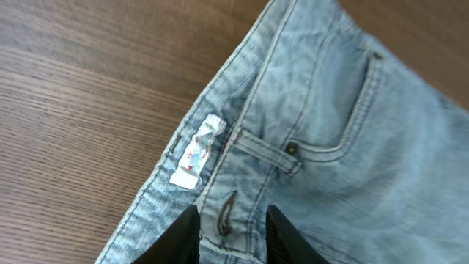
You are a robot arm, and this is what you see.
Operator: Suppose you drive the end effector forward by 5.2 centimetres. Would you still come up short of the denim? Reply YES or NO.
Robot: YES
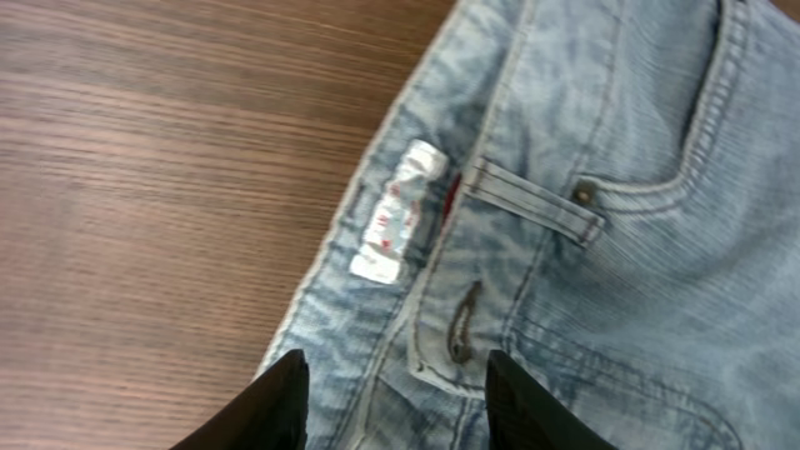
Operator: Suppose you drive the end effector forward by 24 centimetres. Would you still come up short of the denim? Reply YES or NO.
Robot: NO
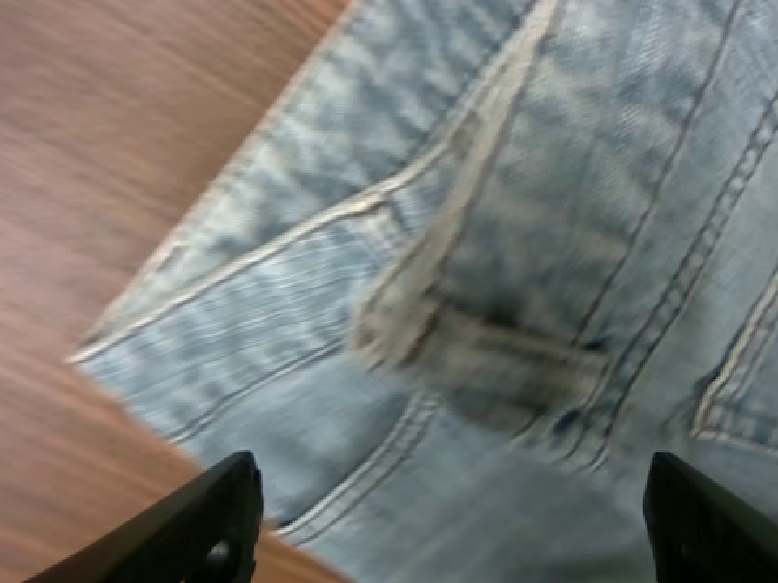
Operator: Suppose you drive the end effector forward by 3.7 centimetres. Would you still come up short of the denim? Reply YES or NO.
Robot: YES
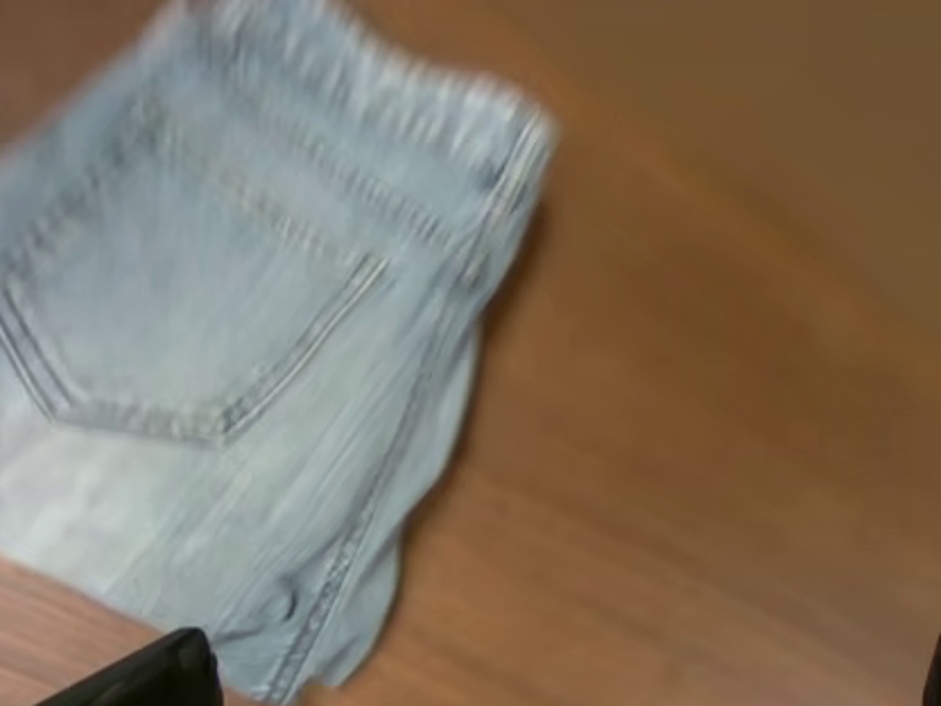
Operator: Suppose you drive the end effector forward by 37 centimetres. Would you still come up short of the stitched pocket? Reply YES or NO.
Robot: NO
